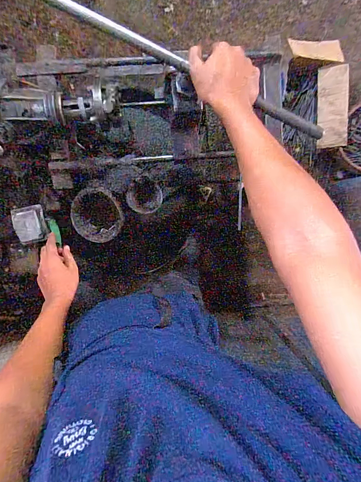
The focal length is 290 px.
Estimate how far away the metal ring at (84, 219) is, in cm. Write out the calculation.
Opposite edges: (98, 186), (97, 243)
True size ≈ 13.4 cm
Size in the image = √((98 - 97)² + (243 - 186)²) = 57 px
Distance from the camera = focal length × true size / size in the image = 290 × 13.4 / 57 = 68.2 cm
